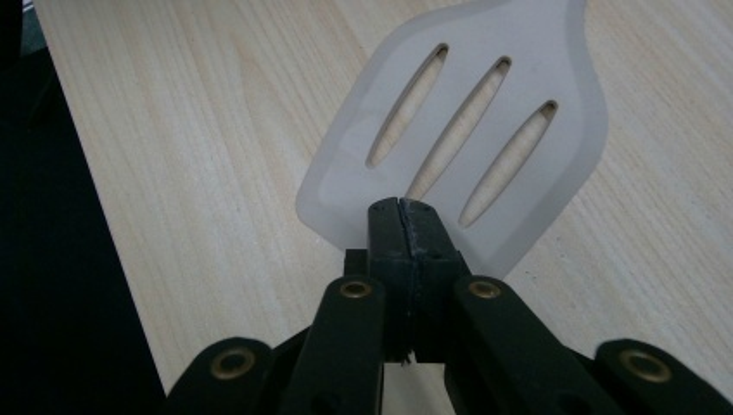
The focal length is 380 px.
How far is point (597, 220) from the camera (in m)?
0.108
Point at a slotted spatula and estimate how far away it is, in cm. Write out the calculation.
Pixel: (500, 182)
Opposite edges: (365, 68), (576, 190)
Apparent size = √((576 − 365)² + (190 − 68)²) = 244 px
True size ≈ 7.7 cm
Depth = focal length × true size / apparent size = 380 × 7.7 / 244 = 12.0 cm
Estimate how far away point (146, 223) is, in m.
0.125
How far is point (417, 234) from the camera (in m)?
0.082
